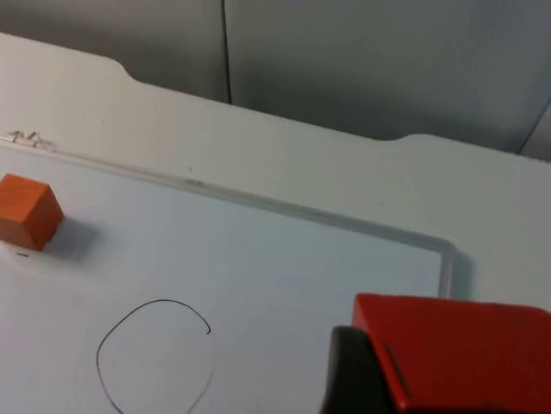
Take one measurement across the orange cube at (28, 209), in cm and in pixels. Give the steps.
Real size: about 6.7 cm
Endpoints: (19, 245), (36, 181)
Size in pixels = sqrt((36 - 19)^2 + (245 - 181)^2) = 66 px
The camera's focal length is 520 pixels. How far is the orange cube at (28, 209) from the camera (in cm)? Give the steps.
Distance = focal length * real size / size in pixels = 520 * 6.7 / 66 = 52.8 cm
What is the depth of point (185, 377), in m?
0.472
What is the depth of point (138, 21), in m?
0.711
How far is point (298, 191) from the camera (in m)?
0.609
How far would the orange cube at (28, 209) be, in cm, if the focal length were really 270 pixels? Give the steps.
Distance = focal length * real size / size in pixels = 270 * 6.7 / 66 = 27.4 cm
